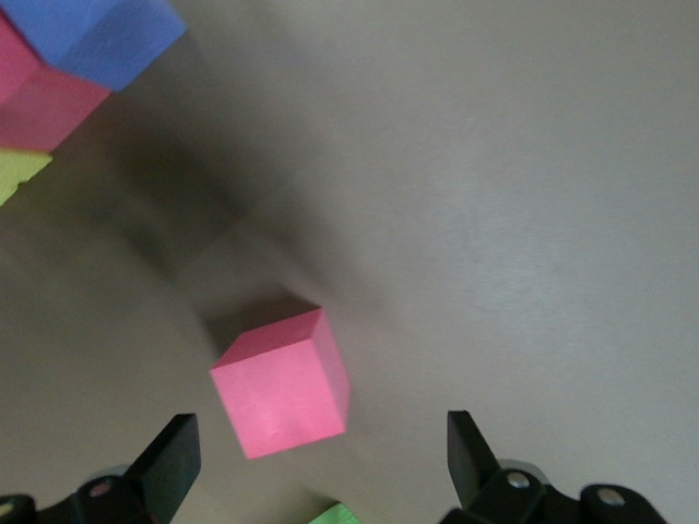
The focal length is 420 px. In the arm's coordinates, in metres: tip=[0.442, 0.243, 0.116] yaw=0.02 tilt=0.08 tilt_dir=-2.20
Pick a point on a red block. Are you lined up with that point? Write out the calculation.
Red block: pixel (45, 103)
Where the gripper would land: (343, 320)
Gap right in the image ≈ -0.158 m
Gap up in the image ≈ 0.136 m
Image right, in the arm's axes = (cos(yaw), sin(yaw)) = (cos(0.02), sin(0.02)) = (1.000, 0.020)
Image up, in the arm's axes = (-sin(yaw), cos(yaw)) = (-0.020, 1.000)
Move = gap right × image right + gap up × image up = -0.158 × (1.000, 0.020) + 0.136 × (-0.020, 1.000) = (-0.161, 0.133) m
New position = tip + move = (0.442, 0.243) + (-0.161, 0.133) = (0.281, 0.376) m
Length of the move = √((-0.161)² + 0.133²) = 0.209 m
Lined up (within 0.02 m)? 0.209 ≥ 0.02, so no
